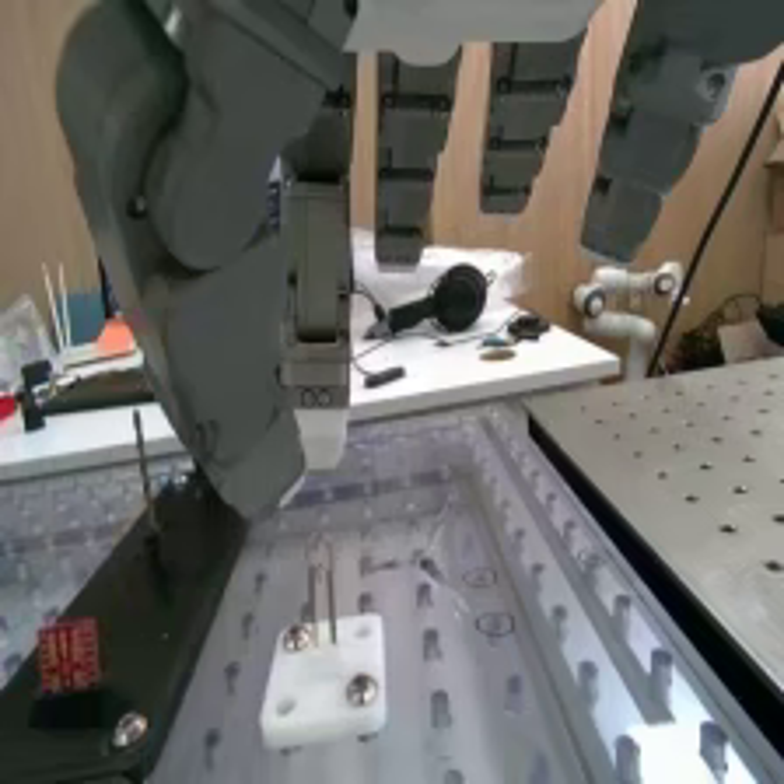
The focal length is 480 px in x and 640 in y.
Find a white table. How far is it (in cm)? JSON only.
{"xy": [481, 372], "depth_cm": 71.2}
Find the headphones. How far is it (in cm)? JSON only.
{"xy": [460, 299], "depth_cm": 94.9}
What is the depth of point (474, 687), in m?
0.158
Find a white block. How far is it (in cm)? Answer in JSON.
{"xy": [323, 701], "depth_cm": 15.2}
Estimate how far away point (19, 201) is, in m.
2.562
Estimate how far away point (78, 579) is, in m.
0.251
